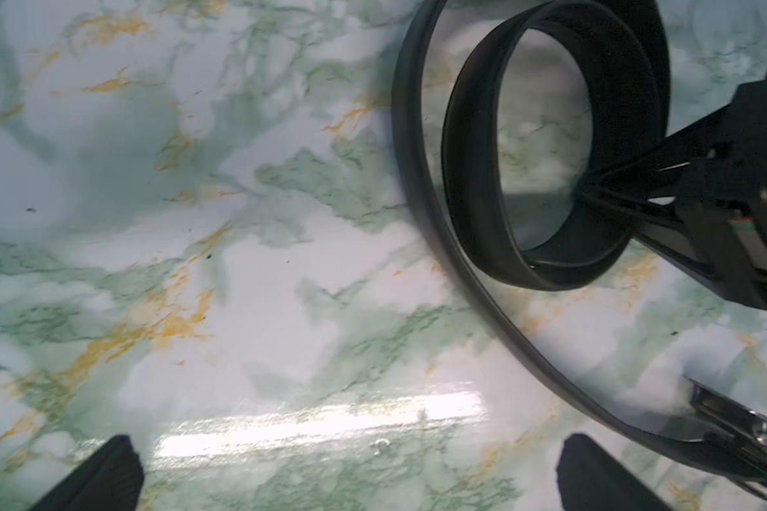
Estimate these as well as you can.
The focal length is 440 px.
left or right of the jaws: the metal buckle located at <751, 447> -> From what I can see, right.
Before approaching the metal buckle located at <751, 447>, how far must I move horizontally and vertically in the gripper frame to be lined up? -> Go 25.0 centimetres right and 15.4 centimetres down.
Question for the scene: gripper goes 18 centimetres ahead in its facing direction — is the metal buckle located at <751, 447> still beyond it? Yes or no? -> No
